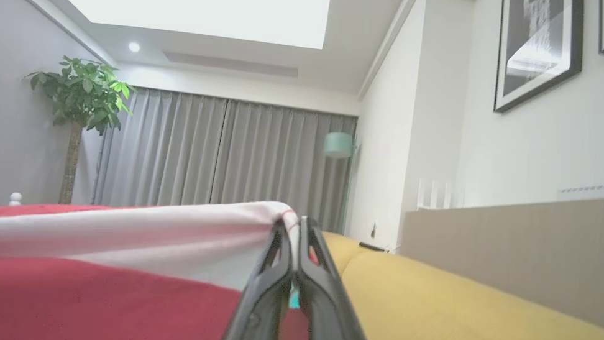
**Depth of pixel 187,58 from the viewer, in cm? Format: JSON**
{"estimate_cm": 355.4}

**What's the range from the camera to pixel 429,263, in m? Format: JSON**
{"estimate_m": 1.236}

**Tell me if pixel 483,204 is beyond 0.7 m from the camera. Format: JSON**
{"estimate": true}

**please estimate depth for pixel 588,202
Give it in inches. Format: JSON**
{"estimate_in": 23.7}

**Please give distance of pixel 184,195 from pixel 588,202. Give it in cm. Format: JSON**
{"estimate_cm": 355.1}

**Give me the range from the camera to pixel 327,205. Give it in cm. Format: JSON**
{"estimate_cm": 358.0}

